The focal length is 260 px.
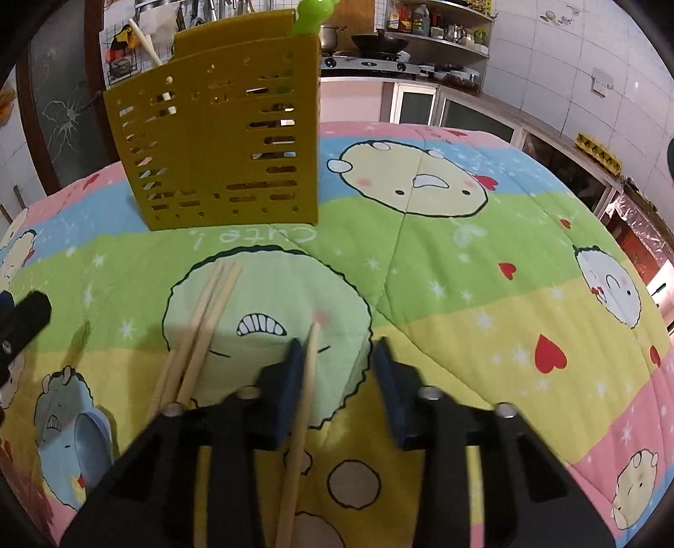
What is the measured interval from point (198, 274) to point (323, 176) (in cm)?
14.0

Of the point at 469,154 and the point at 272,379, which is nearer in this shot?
the point at 272,379

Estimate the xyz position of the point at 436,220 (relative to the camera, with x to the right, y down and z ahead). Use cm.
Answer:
(7.4, -4.2, 18.2)

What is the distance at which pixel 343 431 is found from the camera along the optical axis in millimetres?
98

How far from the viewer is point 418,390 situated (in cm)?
7.9

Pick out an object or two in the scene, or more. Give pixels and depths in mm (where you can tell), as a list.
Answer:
- quilted cloth [484,261]: 155 mm
- yellow slotted utensil holder [219,139]: 133 mm
- green-topped utensil [314,15]
- blue-grey spoon [90,434]
- single chopstick [305,379]: 111 mm

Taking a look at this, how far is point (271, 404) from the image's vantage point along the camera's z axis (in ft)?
0.240

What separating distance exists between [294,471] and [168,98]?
0.689ft

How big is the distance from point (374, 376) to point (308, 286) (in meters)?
0.061

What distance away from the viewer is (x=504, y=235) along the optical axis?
0.173 meters

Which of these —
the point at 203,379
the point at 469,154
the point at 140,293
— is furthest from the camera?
the point at 469,154

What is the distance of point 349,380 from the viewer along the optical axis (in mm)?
113

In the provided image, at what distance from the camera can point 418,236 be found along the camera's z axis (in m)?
0.171

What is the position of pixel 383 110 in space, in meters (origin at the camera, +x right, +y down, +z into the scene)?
(0.237, -0.862, 1.136)

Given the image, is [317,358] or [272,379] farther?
[317,358]

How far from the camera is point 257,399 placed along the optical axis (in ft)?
0.241

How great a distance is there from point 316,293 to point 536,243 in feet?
0.597

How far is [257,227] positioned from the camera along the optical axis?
18.1cm
